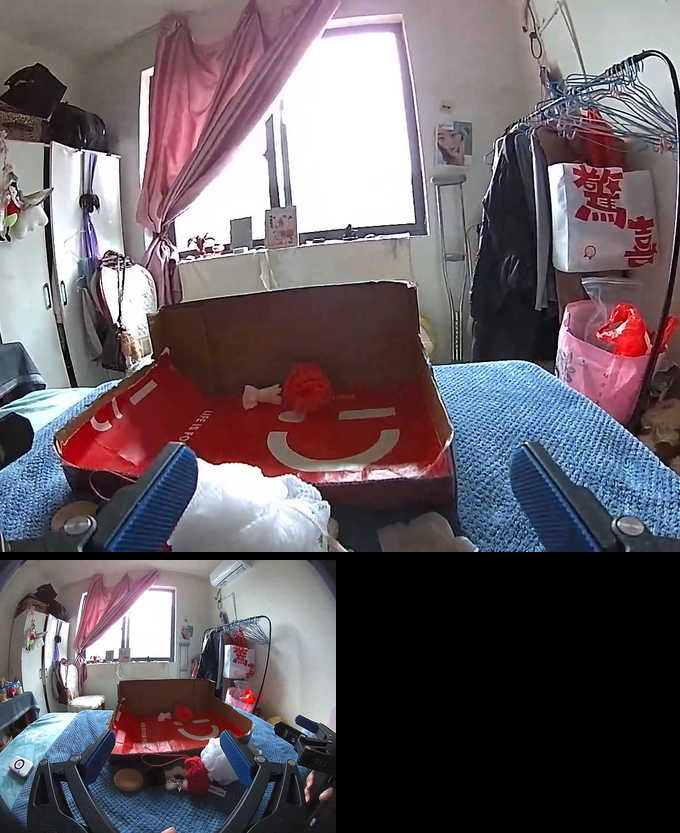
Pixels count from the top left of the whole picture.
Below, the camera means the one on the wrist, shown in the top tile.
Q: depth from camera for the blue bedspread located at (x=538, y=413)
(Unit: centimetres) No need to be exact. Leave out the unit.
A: 36
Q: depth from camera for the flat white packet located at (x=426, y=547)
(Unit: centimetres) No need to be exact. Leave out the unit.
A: 19
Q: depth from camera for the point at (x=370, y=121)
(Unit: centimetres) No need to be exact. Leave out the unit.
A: 209
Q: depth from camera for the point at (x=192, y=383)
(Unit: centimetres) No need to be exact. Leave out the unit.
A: 50
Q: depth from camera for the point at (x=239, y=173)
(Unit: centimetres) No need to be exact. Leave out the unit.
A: 219
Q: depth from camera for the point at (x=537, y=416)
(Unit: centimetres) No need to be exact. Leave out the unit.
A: 35
